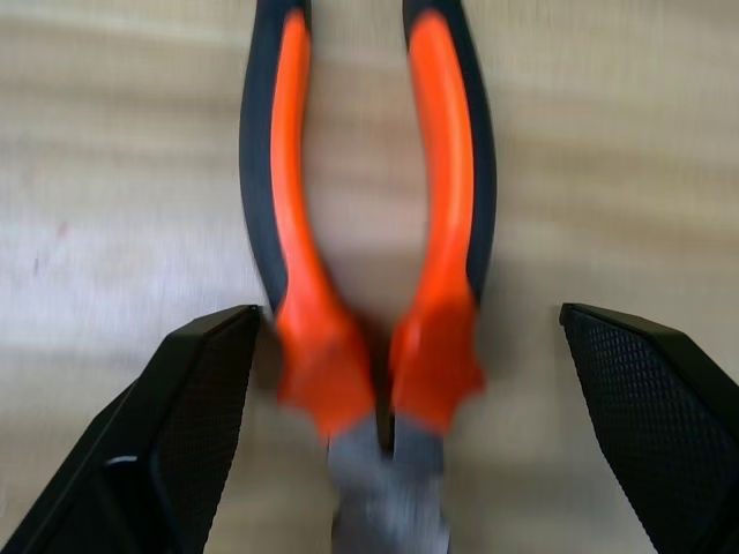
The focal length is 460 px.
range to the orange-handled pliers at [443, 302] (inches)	4
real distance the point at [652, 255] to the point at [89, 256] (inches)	5
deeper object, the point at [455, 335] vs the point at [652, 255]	point at [652, 255]
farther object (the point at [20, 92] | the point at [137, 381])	point at [20, 92]
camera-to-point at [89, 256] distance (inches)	4
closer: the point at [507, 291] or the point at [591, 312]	point at [591, 312]
